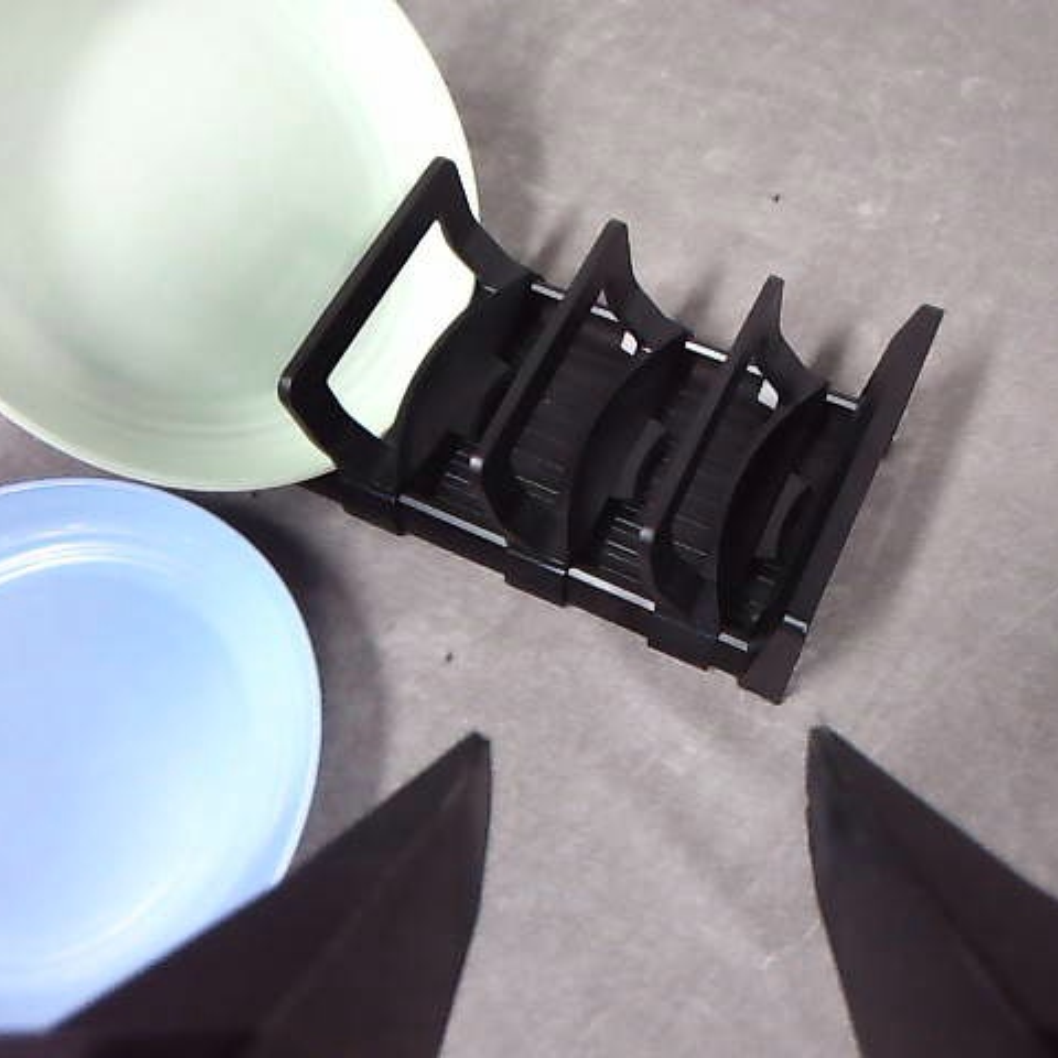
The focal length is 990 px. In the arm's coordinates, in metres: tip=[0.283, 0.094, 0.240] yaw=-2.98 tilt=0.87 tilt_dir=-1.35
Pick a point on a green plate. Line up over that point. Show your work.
Green plate: pixel (166, 221)
Spot straight below the gripper: (692, 949)
Gap right in the image: about -0.171 m
Gap up in the image: about 0.217 m
Image right, in the arm's axes = (cos(yaw), sin(yaw)) = (cos(-2.98), sin(-2.98)) = (-0.987, -0.161)
Image up, in the arm's axes = (-sin(yaw), cos(yaw)) = (0.161, -0.987)
Move = gap right * image right + gap up * image up = -0.171 * (-0.987, -0.161) + 0.217 * (0.161, -0.987) = (0.204, -0.187) m
Goal = tip + move = (0.283, 0.094) + (0.204, -0.187) = (0.487, -0.093) m
Length of the move = sqrt(0.204^2 + (-0.187)^2) = 0.277 m
Lined up before moving (within 0.02 m)? 0.277 >= 0.02, so no
